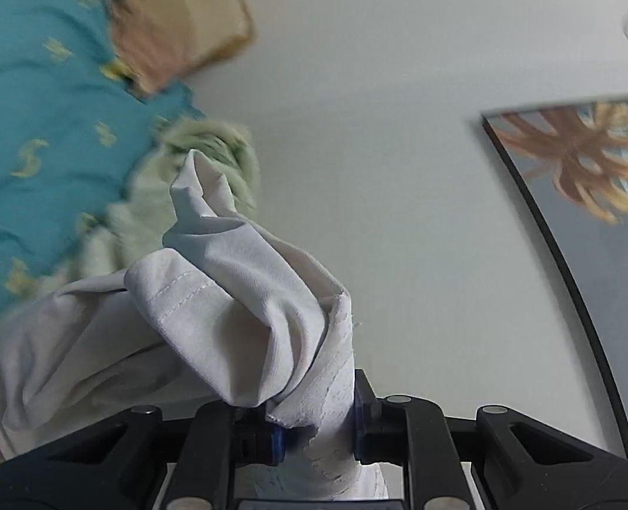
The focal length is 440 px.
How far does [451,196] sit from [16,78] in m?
0.917

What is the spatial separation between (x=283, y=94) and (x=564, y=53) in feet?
3.370

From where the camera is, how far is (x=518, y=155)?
1019mm

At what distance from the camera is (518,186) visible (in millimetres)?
963

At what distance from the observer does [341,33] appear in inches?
49.28

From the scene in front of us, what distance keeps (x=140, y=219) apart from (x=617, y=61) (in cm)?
166.1

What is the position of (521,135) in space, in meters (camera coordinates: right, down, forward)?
(0.556, -0.326, 1.063)

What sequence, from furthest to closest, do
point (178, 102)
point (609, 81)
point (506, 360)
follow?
point (609, 81)
point (178, 102)
point (506, 360)

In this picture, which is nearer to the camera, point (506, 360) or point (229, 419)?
point (229, 419)

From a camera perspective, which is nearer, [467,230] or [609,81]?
[467,230]

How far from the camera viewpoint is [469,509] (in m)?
0.056

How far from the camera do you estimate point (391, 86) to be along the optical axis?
1377 mm

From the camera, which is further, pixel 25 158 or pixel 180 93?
pixel 180 93

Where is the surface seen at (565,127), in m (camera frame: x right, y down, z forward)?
(0.697, -0.364, 1.046)

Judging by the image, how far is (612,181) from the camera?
895mm

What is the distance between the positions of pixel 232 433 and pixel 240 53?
1.380 m

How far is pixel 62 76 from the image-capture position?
59.4 cm

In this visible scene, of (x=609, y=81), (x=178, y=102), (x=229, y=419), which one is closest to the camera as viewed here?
(x=229, y=419)

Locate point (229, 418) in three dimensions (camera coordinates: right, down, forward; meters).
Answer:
(-0.019, 0.035, 0.090)

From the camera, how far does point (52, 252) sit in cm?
53.6

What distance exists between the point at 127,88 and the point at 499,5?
1.150 meters

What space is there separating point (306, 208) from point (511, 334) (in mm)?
574

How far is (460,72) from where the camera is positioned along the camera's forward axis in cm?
135.2
